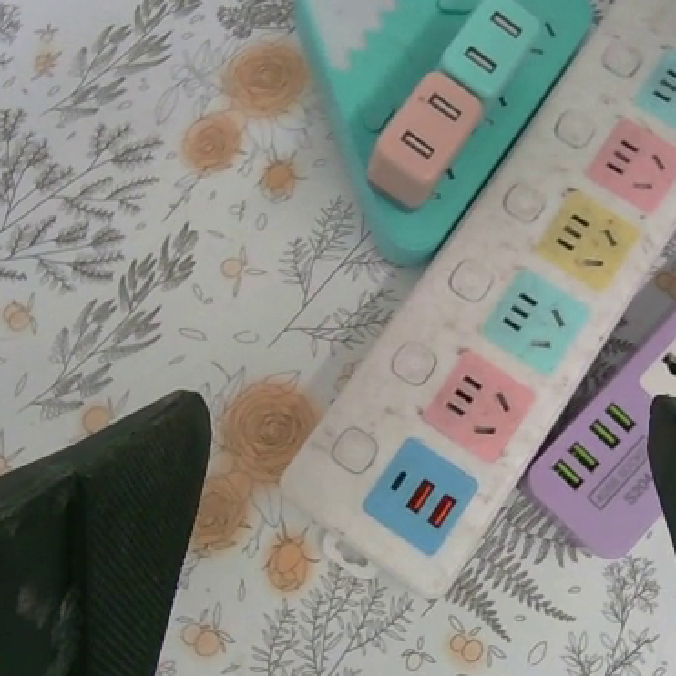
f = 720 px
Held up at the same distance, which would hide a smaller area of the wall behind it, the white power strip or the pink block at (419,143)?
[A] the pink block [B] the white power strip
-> A
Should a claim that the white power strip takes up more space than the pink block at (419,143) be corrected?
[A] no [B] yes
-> A
